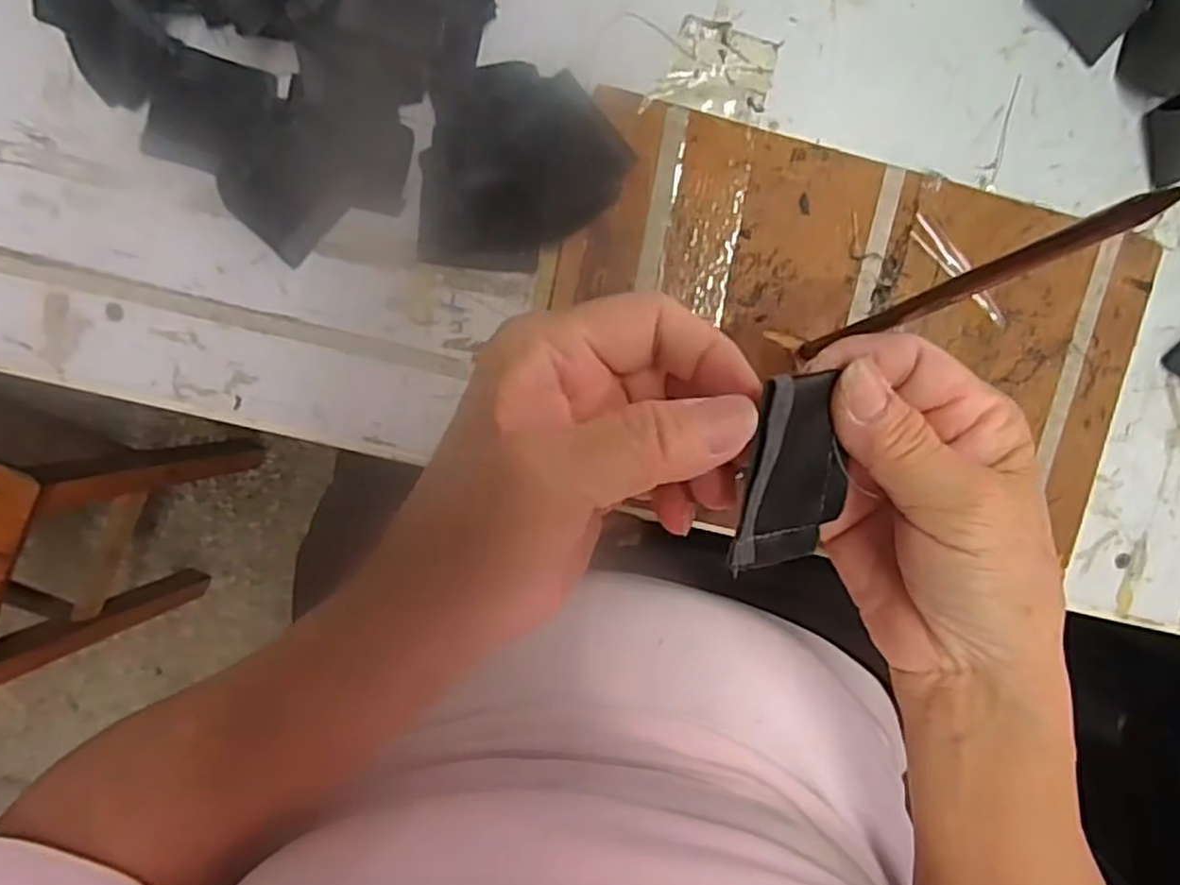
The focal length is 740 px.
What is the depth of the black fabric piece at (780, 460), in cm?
20.6
